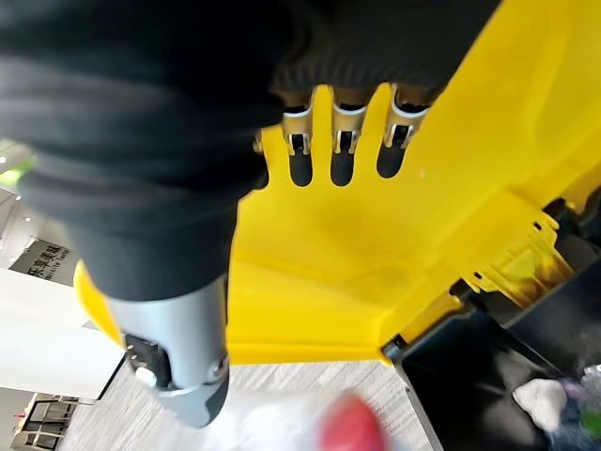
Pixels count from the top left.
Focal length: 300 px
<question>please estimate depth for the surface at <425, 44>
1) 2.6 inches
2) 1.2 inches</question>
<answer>1</answer>
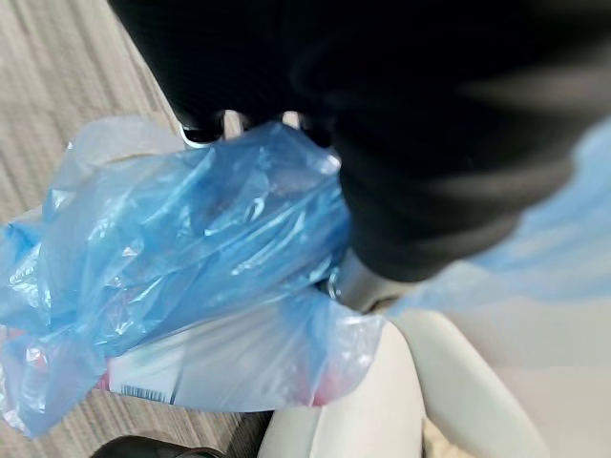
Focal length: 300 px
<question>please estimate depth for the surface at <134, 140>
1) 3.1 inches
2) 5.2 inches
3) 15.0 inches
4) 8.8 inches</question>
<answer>2</answer>
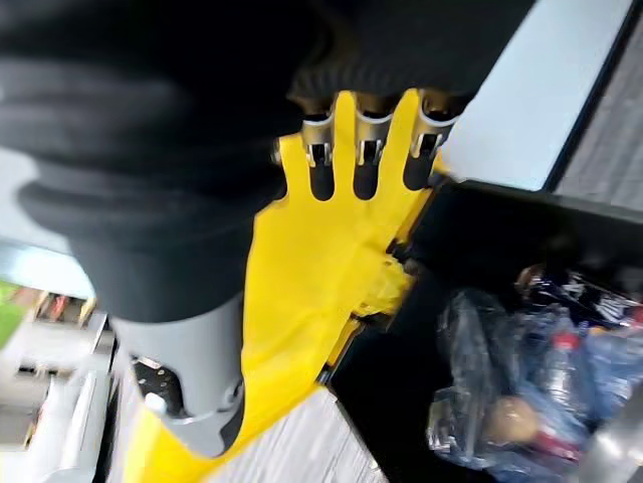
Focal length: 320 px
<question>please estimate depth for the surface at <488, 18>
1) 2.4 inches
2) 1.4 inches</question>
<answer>1</answer>
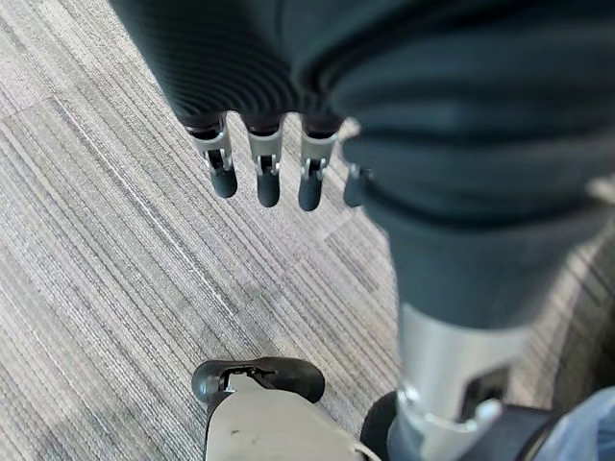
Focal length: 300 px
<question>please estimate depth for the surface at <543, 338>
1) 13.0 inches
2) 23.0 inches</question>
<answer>2</answer>
